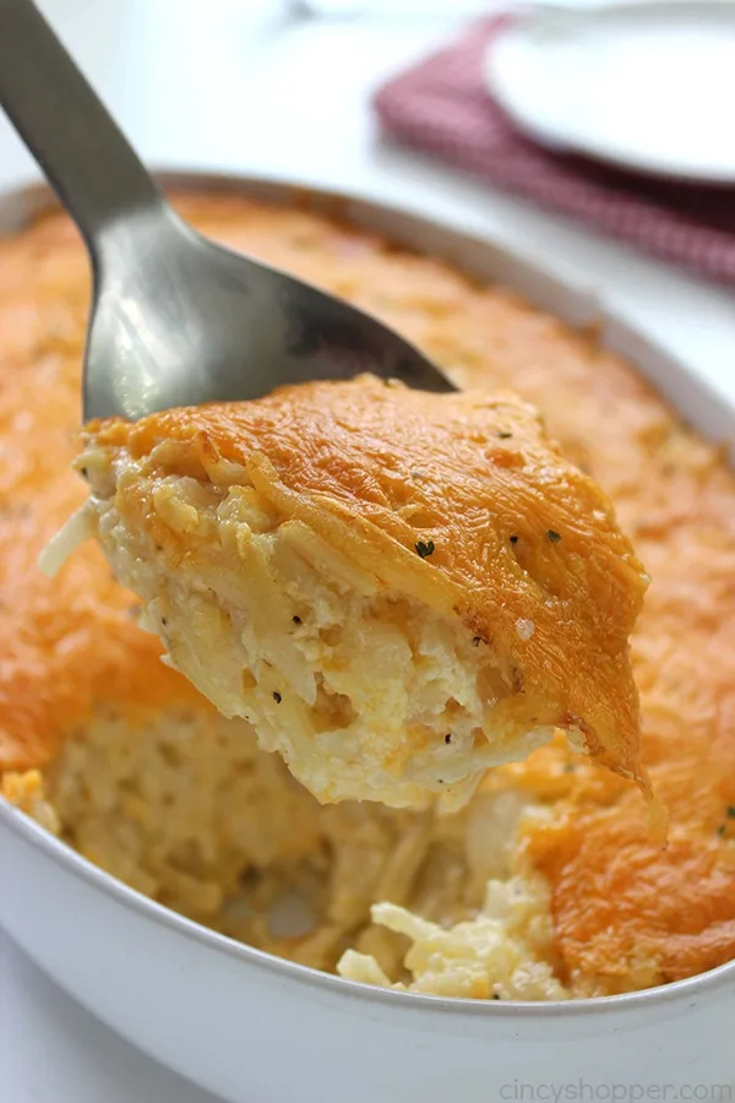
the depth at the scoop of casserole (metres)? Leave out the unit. 0.276
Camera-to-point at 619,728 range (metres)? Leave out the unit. 0.285
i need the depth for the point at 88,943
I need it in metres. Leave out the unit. 0.298
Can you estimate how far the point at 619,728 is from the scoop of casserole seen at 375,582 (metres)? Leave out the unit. 0.045
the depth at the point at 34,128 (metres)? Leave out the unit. 0.350
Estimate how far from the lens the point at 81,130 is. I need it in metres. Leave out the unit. 0.354
